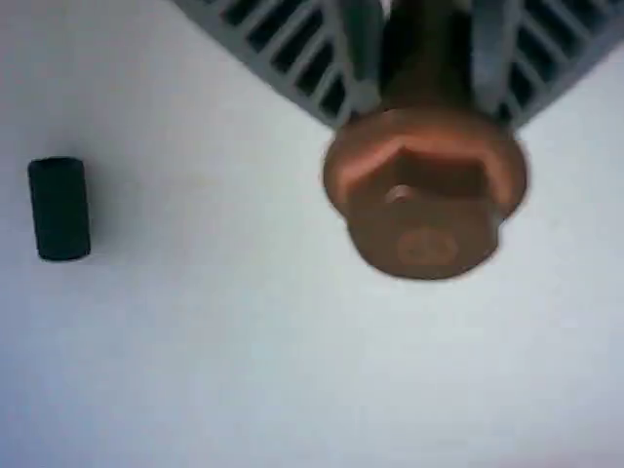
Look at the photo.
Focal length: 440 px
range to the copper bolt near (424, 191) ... 6 centimeters.
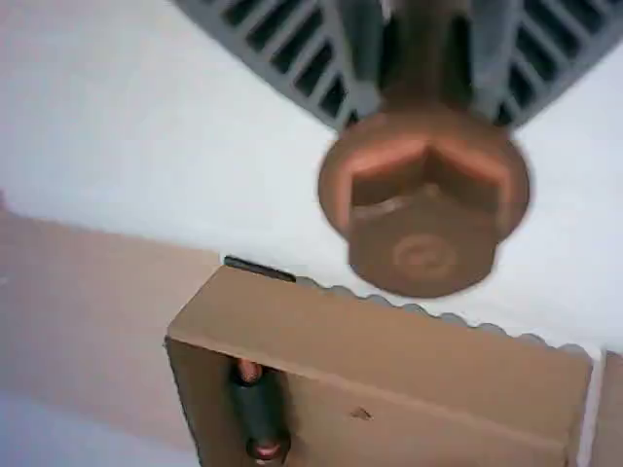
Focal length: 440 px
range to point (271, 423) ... 23 centimeters.
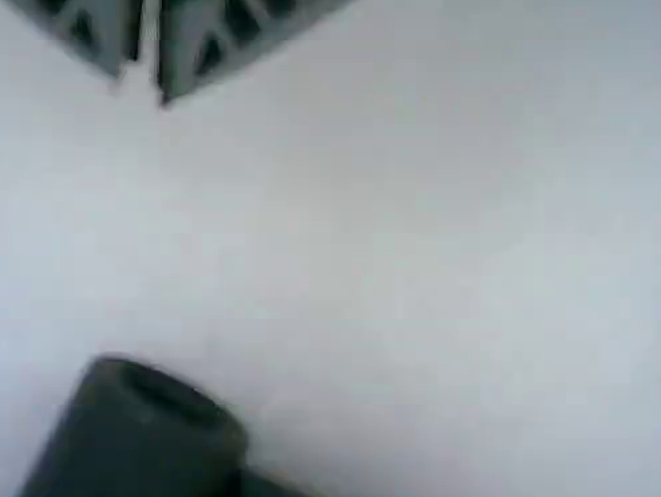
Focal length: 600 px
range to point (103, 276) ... 16 centimeters.
